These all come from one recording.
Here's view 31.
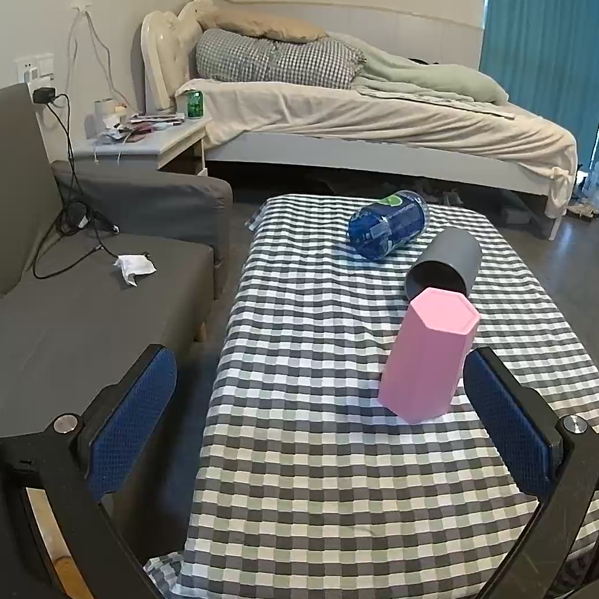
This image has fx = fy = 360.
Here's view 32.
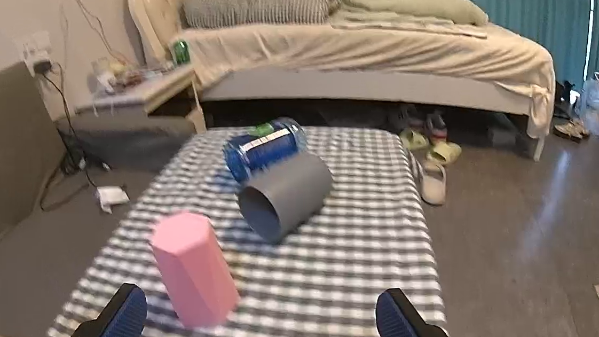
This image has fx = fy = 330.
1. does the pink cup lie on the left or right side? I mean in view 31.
Right.
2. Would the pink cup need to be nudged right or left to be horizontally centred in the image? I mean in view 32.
Right.
